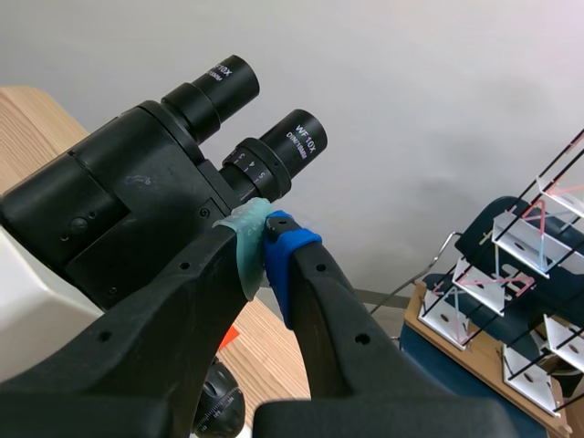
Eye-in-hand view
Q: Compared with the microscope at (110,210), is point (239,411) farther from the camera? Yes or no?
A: yes
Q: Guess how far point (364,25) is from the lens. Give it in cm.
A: 89.9 cm
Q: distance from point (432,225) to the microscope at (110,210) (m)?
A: 1.320 m
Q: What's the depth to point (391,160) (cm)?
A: 116.1 cm
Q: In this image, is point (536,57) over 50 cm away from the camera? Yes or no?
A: yes
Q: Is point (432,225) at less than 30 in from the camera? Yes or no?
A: no
